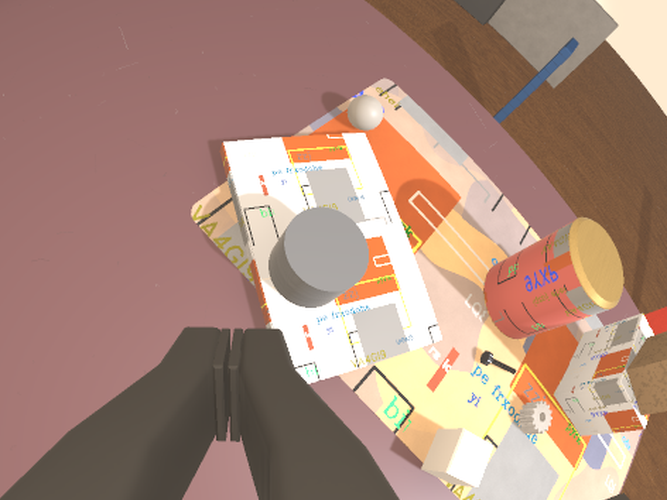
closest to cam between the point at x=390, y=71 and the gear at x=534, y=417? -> the gear at x=534, y=417
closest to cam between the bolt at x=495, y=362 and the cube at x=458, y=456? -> the cube
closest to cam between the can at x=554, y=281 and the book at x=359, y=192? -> the can
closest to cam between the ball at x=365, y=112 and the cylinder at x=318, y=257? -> the cylinder
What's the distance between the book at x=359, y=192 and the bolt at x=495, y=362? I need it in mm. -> 183 millimeters
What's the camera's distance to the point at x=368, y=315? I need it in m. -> 0.302 meters
